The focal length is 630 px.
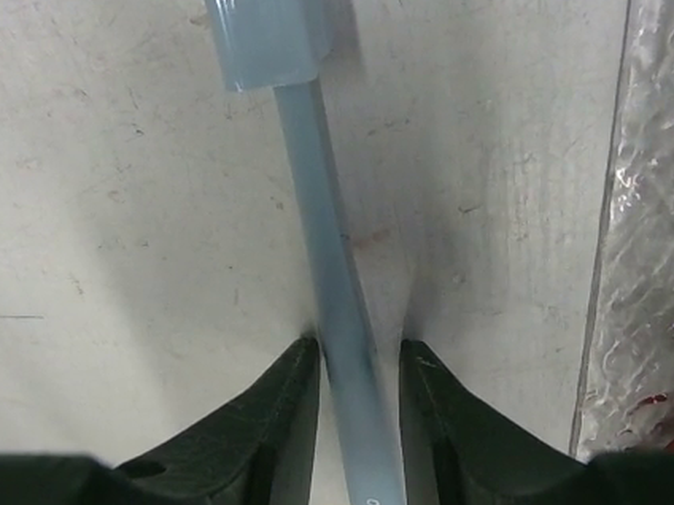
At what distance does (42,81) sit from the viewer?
0.117 meters

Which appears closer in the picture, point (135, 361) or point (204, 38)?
point (204, 38)

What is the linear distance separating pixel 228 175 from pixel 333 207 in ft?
0.071

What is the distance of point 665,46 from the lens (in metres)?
0.105

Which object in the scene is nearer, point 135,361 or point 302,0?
point 302,0

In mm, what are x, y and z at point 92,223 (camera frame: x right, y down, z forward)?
(-51, -6, 133)

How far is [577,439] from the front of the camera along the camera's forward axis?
159mm

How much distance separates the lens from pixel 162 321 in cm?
14.7

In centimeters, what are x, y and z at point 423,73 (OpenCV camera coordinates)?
(1.5, -3.2, 11.2)

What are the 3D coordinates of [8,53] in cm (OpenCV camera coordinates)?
(-5.8, -3.5, 11.5)

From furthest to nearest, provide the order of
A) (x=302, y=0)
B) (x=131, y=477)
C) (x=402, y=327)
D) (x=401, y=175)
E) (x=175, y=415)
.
(x=175, y=415), (x=402, y=327), (x=401, y=175), (x=302, y=0), (x=131, y=477)

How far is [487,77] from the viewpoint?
0.365ft

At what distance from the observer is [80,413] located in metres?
0.166

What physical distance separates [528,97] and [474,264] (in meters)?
0.037

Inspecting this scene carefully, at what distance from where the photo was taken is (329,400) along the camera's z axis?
15.8 centimetres

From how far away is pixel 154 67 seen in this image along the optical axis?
11.4cm

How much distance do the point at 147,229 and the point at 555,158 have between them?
3.30 inches

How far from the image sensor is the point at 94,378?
158 mm

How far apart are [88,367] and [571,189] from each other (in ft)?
0.394

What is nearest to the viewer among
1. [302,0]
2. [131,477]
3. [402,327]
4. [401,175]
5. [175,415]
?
[131,477]

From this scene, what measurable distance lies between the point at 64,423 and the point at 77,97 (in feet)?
0.304

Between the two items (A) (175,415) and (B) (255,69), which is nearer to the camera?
(B) (255,69)
